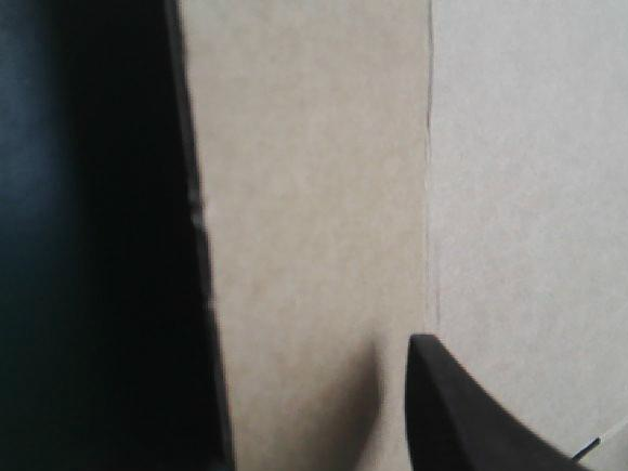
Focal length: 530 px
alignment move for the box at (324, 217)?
left: 5 mm, up: 42 mm

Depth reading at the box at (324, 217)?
92 mm

